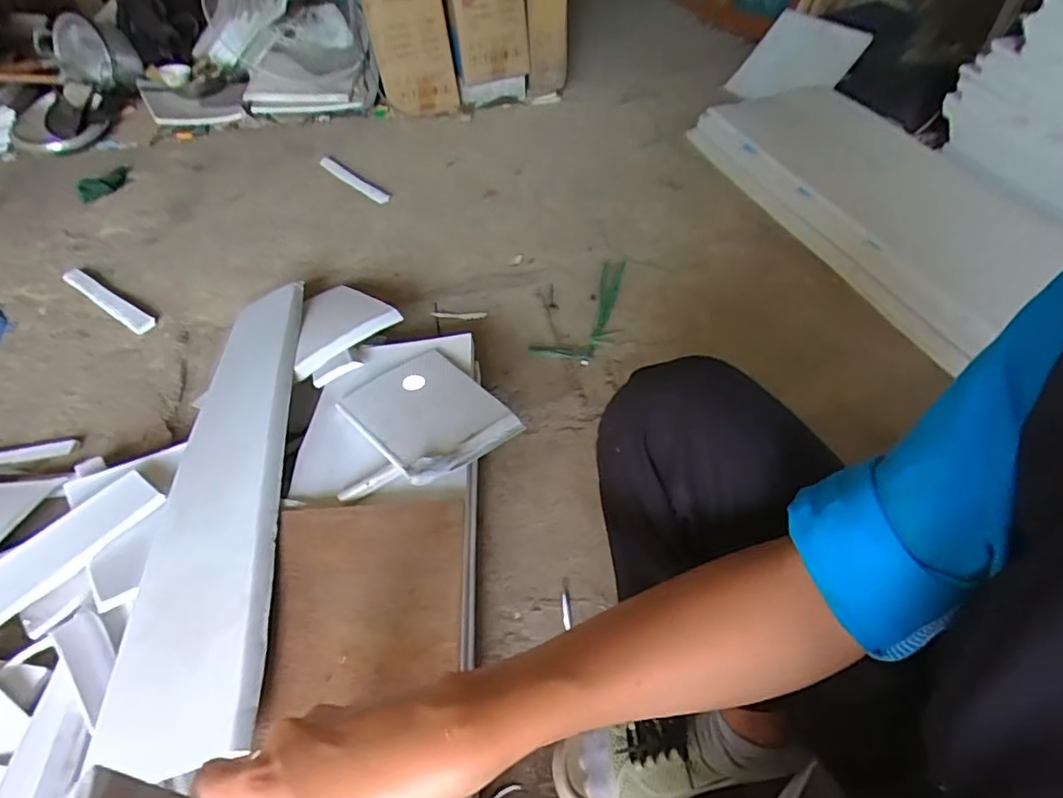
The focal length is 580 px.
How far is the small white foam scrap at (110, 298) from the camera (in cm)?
110.2
